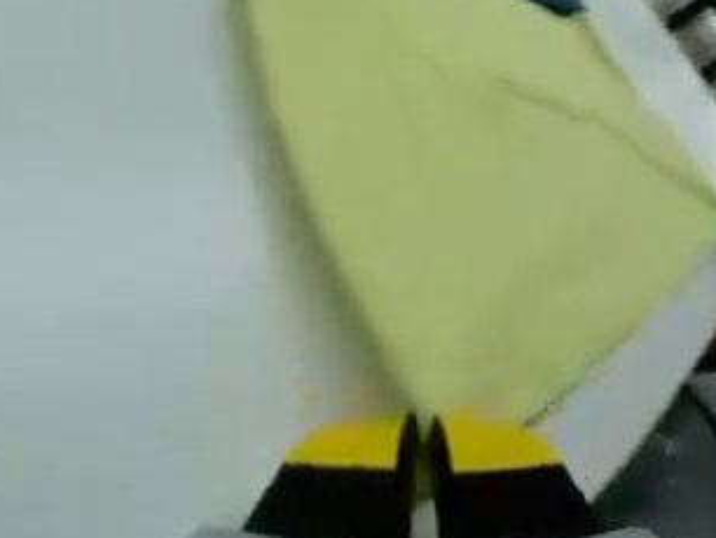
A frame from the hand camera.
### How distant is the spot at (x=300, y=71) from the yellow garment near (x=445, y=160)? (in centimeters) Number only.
7

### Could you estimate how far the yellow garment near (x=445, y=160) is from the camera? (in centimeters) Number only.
19

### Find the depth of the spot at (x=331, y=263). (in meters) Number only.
0.15

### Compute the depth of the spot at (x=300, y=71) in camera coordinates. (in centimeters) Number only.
17

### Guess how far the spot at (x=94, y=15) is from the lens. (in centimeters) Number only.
14

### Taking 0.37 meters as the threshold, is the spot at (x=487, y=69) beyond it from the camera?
Nope.

